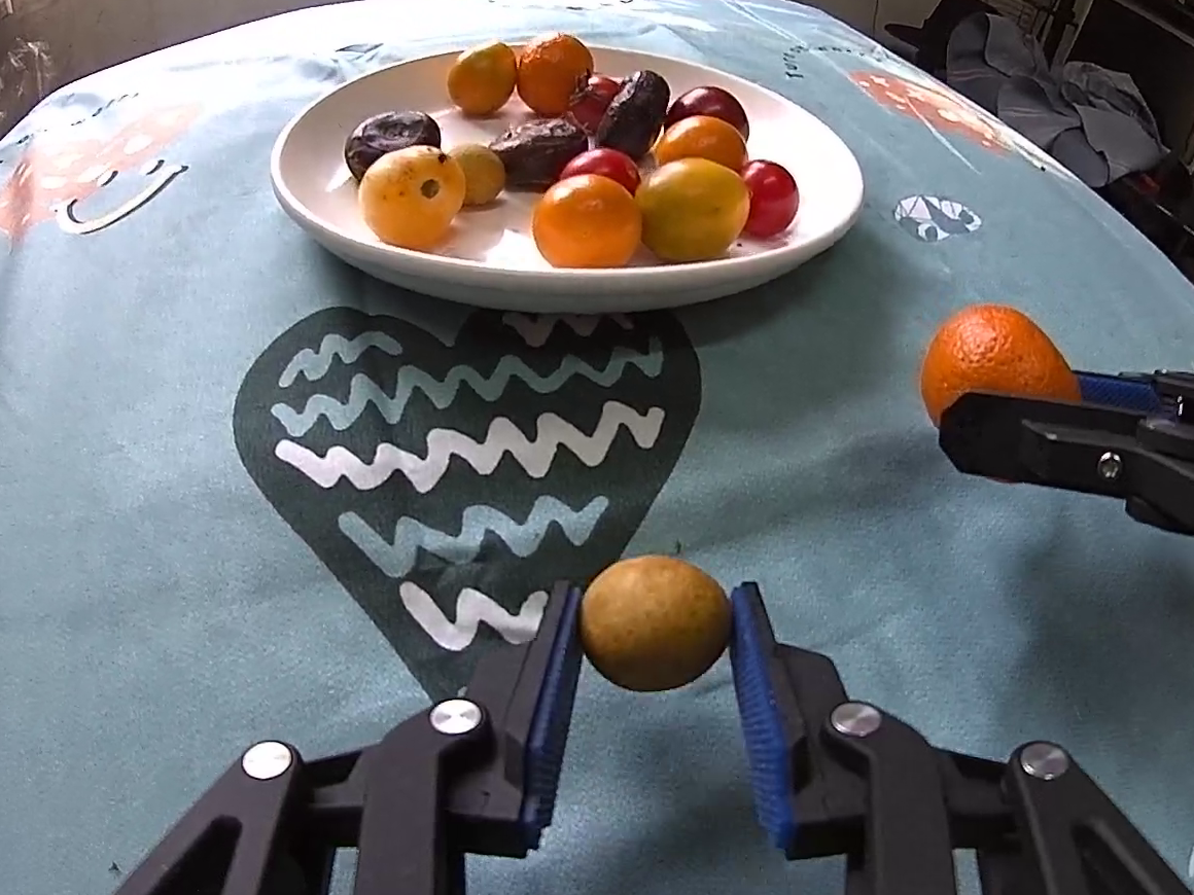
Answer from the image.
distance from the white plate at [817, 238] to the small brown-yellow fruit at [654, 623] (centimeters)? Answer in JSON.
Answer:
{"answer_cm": 14.3}
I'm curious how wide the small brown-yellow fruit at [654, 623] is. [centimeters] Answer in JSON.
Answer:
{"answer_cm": 2.8}
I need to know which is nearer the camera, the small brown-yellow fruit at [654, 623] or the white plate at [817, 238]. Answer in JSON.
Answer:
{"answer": "small brown-yellow fruit"}
